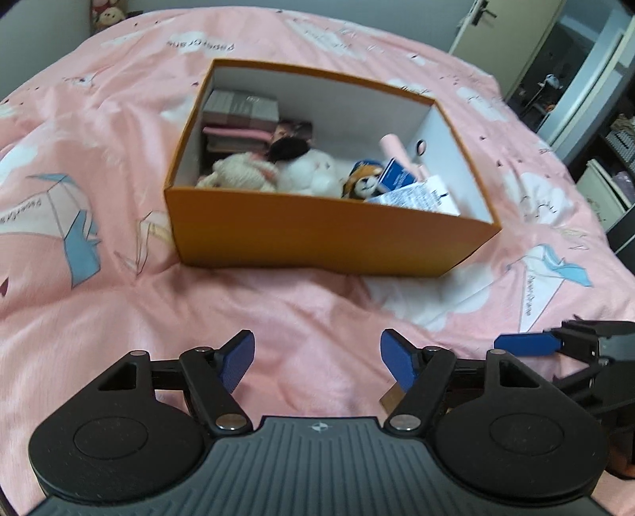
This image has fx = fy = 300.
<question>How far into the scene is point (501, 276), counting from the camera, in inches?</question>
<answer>11.1 in</answer>
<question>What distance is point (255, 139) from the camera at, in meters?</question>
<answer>0.280 m</answer>
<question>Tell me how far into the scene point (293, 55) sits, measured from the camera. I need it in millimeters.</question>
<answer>542 mm</answer>
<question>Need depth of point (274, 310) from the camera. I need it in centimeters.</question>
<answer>23.0 cm</answer>
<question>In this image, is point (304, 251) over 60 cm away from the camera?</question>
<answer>no</answer>
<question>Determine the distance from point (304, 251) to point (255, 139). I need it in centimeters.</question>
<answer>12.9 cm</answer>
